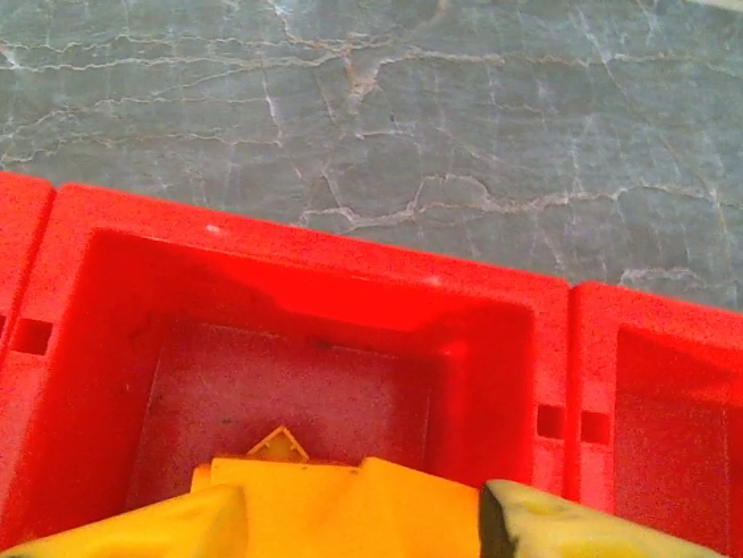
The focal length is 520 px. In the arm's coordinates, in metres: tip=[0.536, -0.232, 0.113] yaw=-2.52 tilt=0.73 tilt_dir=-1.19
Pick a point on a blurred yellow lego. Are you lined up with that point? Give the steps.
Blurred yellow lego: at (373, 530)
Going straight down, the gripper lands at: (347, 504)
Offset right in the image ≈ 0.004 m
Offset up in the image ≈ -0.004 m
Image right, in the arm's axes = (cos(yaw), sin(yaw)) = (cos(-2.52), sin(-2.52)) = (-0.813, -0.582)
Image up, in the arm's axes = (-sin(yaw), cos(yaw)) = (0.582, -0.813)
Move = offset right × image right + offset up × image up = 0.004 × (-0.813, -0.582) + (-0.004) × (0.582, -0.813) = (-0.006, 0.001) m
Target = tip + move = (0.536, -0.232) + (-0.006, 0.001) = (0.530, -0.231) m
Distance to move = √((-0.006)² + 0.001²) = 0.006 m
Lined up (within 0.02 m)? 0.006 < 0.02, so yes
